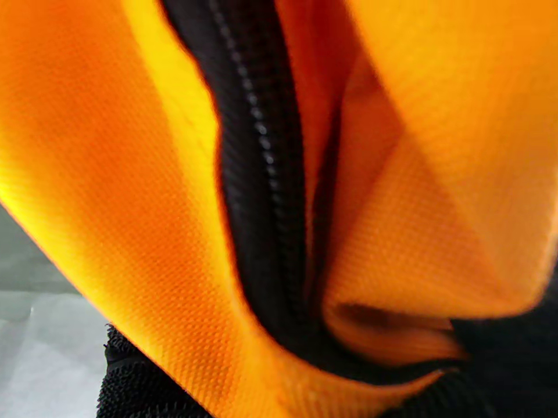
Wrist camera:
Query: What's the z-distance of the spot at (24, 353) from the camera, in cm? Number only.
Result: 47.4
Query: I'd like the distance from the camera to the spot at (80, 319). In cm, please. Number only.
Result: 50.9
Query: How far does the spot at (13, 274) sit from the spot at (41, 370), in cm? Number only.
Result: 15.0
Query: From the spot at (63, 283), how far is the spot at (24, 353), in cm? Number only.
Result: 10.6
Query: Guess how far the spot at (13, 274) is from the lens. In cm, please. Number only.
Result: 46.6
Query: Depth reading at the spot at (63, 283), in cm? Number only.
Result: 49.7
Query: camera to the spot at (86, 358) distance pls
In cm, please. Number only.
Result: 51.8
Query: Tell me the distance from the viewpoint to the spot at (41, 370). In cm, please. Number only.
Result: 48.6
